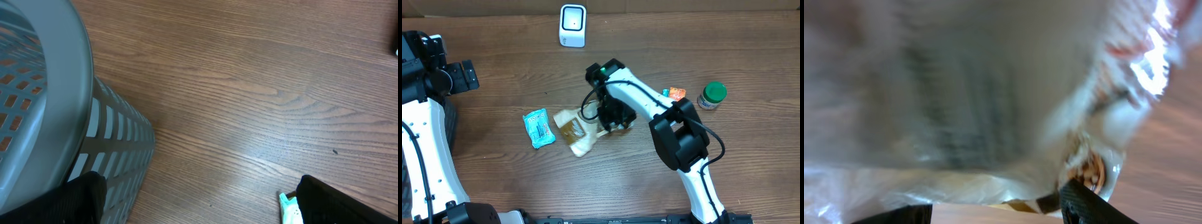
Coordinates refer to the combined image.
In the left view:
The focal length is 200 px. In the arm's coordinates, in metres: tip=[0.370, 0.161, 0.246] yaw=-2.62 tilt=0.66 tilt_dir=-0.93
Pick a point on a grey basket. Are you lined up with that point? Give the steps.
Grey basket: pixel (37, 93)
Going straight down, the gripper lands at: (212, 162)
Offset right in the picture ≈ -0.269 m
Offset up in the picture ≈ 0.102 m
Picture right, in the arm's axes = (cos(yaw), sin(yaw)) = (cos(-2.62), sin(-2.62)) = (-0.867, -0.498)
Picture up, in the arm's axes = (-sin(yaw), cos(yaw)) = (0.498, -0.867)
Move = offset right × picture right + offset up × picture up = -0.269 × (-0.867, -0.498) + 0.102 × (0.498, -0.867) = (0.284, 0.046) m
New position = tip + move = (0.370, 0.161) + (0.284, 0.046) = (0.654, 0.207) m
Length of the move = √(0.284² + 0.046²) = 0.288 m
Lined up (within 0.02 m)? 0.288 ≥ 0.02, so no
